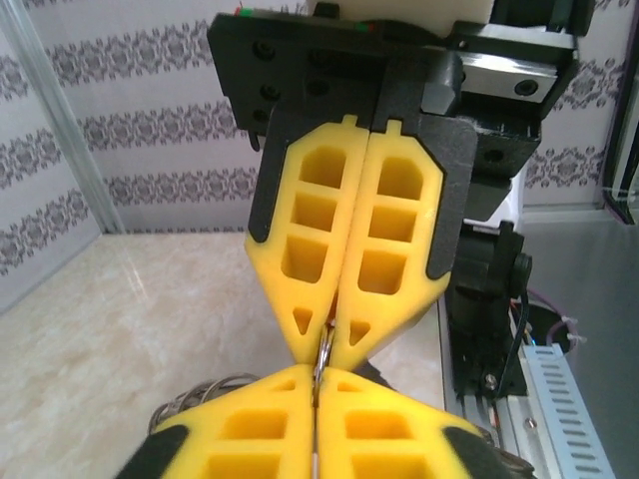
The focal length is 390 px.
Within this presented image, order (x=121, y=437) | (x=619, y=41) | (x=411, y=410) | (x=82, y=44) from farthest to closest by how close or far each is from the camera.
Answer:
(x=82, y=44) > (x=619, y=41) > (x=121, y=437) > (x=411, y=410)

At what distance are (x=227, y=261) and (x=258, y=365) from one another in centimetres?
25.9

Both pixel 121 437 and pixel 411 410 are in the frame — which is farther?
pixel 121 437

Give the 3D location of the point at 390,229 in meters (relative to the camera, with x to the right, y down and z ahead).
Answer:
(0.020, -0.003, 0.099)

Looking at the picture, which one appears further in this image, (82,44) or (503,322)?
(82,44)

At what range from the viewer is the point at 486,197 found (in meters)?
0.140

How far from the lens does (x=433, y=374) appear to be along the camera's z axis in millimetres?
433

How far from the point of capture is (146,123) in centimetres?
78.6

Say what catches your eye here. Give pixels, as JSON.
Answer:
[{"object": "keyring", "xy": [323, 351]}]

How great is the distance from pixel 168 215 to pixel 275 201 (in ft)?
2.837

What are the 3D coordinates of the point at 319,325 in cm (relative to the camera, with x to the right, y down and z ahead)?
(0.1, 2.0, 9.4)

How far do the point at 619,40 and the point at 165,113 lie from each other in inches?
29.76

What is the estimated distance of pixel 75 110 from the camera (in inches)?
31.66

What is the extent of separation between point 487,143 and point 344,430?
0.324 feet

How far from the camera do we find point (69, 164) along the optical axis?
2.758ft

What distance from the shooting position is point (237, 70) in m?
0.115

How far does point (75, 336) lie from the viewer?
58.1 centimetres

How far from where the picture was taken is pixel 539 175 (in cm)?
67.2
